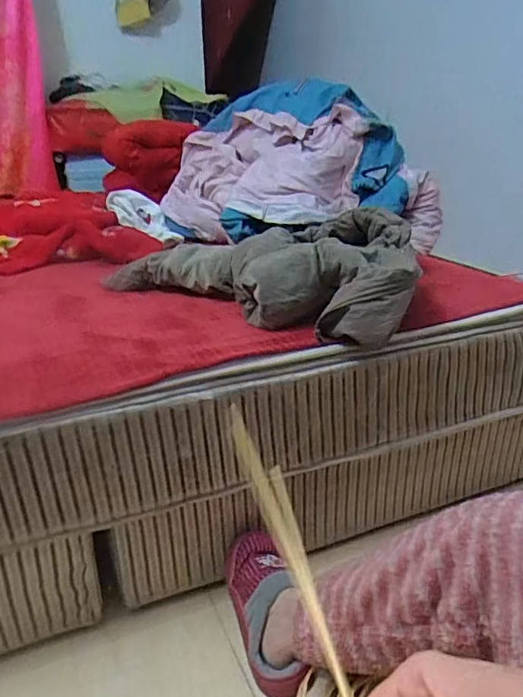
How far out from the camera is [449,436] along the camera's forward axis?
3.541 feet

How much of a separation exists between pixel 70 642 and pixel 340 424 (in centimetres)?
55.6

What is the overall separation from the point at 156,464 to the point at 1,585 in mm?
279

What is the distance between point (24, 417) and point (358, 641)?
51.9 cm

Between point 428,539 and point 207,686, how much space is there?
40.9 centimetres

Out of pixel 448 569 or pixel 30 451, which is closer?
pixel 448 569

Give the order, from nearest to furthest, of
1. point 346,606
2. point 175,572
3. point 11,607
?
point 346,606, point 11,607, point 175,572

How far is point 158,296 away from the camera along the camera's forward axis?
43.48 inches

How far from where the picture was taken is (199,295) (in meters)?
1.082

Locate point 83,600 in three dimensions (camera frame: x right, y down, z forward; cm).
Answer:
(-27.9, 39.7, 86.5)

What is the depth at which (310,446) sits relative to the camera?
3.040ft

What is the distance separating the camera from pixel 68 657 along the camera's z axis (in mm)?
847

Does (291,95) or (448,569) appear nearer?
(448,569)

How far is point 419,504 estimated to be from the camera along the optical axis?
1148 mm

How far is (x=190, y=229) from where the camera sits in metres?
1.534

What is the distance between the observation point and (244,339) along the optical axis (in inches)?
35.70

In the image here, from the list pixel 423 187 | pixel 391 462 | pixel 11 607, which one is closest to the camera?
pixel 11 607

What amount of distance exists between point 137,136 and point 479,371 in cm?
174.9

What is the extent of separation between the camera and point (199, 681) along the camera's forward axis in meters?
0.819

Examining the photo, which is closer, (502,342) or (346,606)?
(346,606)

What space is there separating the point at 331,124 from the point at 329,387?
93.0 cm

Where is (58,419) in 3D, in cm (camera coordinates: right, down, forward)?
(-27.4, 9.6, 74.4)

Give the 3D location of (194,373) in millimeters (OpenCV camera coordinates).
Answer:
(-98, 37, 808)
